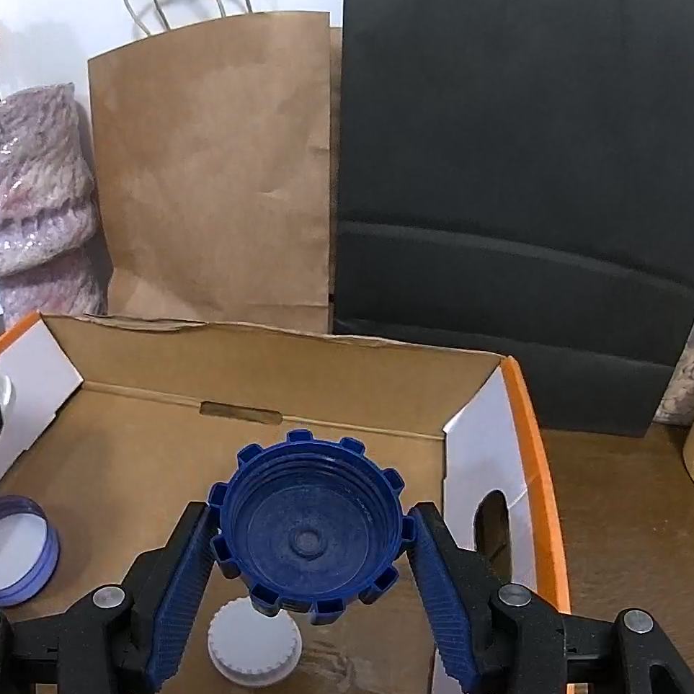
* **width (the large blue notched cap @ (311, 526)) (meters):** 0.049
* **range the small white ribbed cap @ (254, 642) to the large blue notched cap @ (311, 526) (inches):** 3.3
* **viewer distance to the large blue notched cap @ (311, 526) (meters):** 0.115
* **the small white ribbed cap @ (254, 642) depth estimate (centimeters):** 16.0
